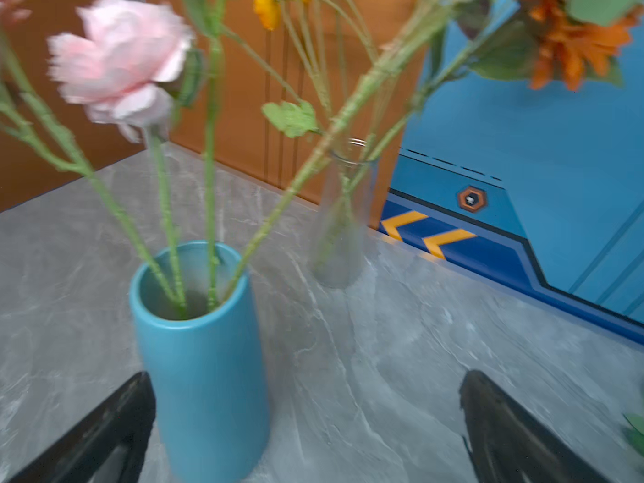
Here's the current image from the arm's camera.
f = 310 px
**Question:** Is the breadth of the pink-bloomed flower at (109, 67) smaller than 89 mm?
**Answer:** Yes.

**Question:** So how far away from us is the teal vase in this picture, in mm?
**Answer:** 182 mm.

**Question:** What is the depth value of the pink-bloomed flower at (109, 67), in mm?
**Answer:** 149 mm.

